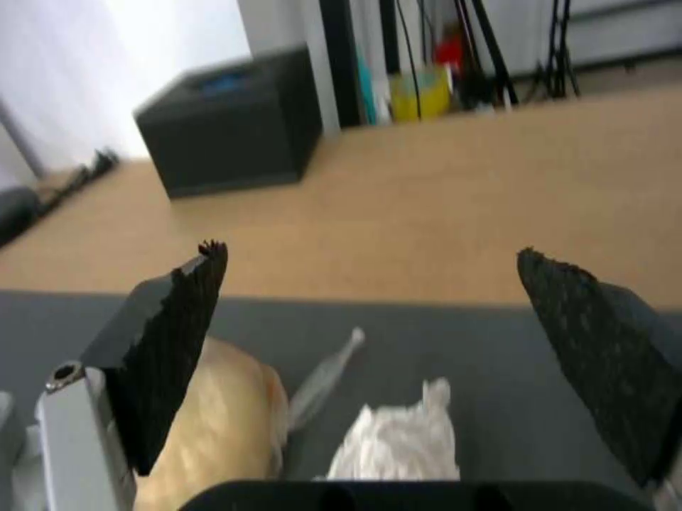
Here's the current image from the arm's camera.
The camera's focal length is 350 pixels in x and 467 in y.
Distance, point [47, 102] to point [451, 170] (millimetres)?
741

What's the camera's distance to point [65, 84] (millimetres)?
614

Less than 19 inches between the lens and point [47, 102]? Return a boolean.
false

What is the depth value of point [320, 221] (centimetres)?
36.4

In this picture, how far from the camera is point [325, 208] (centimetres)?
37.9

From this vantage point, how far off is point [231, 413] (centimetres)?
17.8

